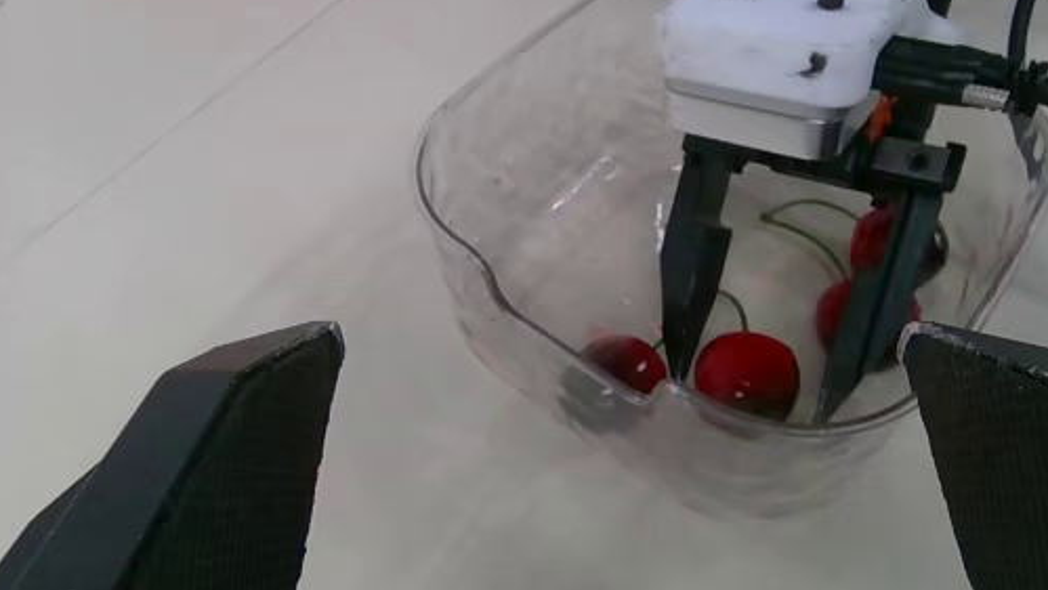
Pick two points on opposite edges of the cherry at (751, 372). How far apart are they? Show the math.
Physical size ≈ 2.9 cm
Edge pixels: (701, 355), (798, 388)
Size in pixels = √((798 − 701)² + (388 − 355)²) = 102 px
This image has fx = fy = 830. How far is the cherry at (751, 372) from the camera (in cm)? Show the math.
Distance = focal length × physical size / size in pixels = 830 × 2.9 / 102 = 23.6 cm
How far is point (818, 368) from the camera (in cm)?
26.6
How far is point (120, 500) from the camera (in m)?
0.061
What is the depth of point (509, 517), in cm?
24.3
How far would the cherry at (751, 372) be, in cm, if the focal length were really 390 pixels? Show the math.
Distance = focal length × physical size / size in pixels = 390 × 2.9 / 102 = 11.1 cm
